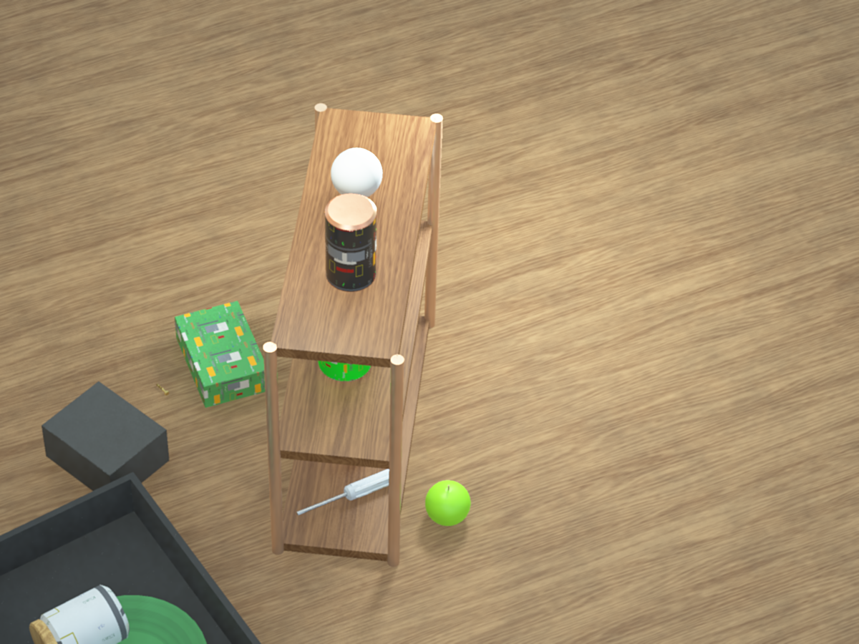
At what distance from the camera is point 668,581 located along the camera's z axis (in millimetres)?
3329

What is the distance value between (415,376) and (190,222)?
19.32 inches

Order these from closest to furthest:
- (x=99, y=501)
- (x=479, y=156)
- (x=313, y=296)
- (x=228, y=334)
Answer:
1. (x=313, y=296)
2. (x=99, y=501)
3. (x=228, y=334)
4. (x=479, y=156)

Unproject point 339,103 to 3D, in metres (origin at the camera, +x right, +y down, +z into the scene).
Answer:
(-0.150, -0.366, 3.987)

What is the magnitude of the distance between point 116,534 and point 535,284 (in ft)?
2.581

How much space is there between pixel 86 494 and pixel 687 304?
0.991 metres

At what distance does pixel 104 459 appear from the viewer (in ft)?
11.037

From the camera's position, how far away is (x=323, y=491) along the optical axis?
3.401m

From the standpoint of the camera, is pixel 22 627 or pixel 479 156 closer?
pixel 22 627

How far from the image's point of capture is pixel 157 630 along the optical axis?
3240mm

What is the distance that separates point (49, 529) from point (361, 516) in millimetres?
436

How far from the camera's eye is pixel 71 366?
357.6 centimetres

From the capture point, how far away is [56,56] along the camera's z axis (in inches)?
159.50

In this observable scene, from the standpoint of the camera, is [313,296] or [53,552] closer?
[313,296]

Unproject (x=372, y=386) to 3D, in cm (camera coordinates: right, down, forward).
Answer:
(-7.8, 8.8, 326.9)

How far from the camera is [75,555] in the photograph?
3332 mm

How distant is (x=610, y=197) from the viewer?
12.627 feet
